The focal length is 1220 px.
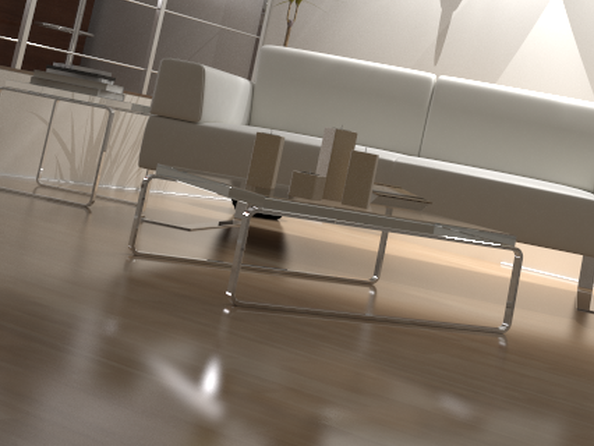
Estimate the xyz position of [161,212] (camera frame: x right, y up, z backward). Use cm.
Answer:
(-53, 5, -500)

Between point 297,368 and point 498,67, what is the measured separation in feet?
12.1

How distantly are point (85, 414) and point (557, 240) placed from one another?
263 cm

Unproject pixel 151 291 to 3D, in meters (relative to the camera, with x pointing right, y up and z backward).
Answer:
(-0.32, -0.14, -2.83)

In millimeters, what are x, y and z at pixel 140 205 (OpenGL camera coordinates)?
(-421, 54, -3429)

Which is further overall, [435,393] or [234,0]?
[234,0]

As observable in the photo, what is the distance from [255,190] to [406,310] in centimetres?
59

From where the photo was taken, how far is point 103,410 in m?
1.71

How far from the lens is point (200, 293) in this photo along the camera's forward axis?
295 centimetres

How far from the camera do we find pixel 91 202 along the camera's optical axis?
4.62m

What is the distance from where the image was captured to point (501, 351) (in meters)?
2.87

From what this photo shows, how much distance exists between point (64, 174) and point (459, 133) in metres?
1.92

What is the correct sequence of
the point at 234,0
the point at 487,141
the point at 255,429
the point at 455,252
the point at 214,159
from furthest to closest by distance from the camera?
1. the point at 234,0
2. the point at 455,252
3. the point at 487,141
4. the point at 214,159
5. the point at 255,429

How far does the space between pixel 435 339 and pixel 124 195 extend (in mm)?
2882

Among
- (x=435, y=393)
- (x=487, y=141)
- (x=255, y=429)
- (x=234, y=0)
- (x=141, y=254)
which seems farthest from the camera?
(x=234, y=0)

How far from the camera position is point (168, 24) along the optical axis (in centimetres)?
698

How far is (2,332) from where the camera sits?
210 centimetres

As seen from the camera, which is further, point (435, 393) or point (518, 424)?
point (435, 393)

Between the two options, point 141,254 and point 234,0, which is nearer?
point 141,254

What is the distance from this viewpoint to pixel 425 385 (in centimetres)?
229

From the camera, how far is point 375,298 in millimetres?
3446

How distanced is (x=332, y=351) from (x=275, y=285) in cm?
90

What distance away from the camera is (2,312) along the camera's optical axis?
7.45 feet
